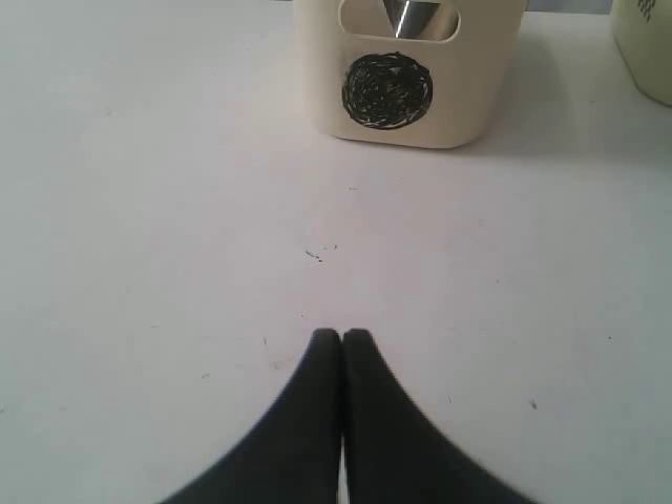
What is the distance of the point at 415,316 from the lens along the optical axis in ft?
0.974

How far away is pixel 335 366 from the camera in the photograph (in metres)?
0.096

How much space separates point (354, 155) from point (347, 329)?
0.572ft

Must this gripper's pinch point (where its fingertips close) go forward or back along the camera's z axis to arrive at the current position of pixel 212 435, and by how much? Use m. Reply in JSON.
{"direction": "forward", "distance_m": 0.123}

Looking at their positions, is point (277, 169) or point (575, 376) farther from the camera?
point (277, 169)

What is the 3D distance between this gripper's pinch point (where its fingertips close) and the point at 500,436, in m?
0.160

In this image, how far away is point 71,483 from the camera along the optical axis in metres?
0.226

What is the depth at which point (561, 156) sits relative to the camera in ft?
1.383

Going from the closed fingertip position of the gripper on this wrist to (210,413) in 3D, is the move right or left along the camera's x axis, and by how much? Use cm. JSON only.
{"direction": "left", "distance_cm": 6.1}

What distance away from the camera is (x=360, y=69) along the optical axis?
1.221 feet

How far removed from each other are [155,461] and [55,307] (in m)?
0.119

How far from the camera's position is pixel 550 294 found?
31.2cm

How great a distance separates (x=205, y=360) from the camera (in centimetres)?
27.3

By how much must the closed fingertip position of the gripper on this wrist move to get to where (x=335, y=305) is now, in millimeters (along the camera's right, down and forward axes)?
(-1, 13, 182)

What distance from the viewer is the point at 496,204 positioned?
0.376 meters

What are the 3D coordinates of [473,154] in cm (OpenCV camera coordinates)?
(11.3, -6.0, 42.2)

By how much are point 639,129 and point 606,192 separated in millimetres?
111

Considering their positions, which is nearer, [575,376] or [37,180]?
[575,376]

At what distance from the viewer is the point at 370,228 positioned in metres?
0.354

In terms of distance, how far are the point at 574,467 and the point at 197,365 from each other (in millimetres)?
186

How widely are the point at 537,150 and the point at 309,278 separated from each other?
0.768ft

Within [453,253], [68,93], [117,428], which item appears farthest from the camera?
[68,93]

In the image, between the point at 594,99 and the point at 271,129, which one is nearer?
the point at 271,129

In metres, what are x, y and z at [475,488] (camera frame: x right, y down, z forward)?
(0.017, 0.031, 0.061)

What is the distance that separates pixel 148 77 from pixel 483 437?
0.448 metres

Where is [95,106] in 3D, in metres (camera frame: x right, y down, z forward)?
(-0.216, -0.111, 0.472)

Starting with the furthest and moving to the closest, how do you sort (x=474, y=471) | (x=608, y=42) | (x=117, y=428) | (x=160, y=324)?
(x=608, y=42), (x=160, y=324), (x=117, y=428), (x=474, y=471)
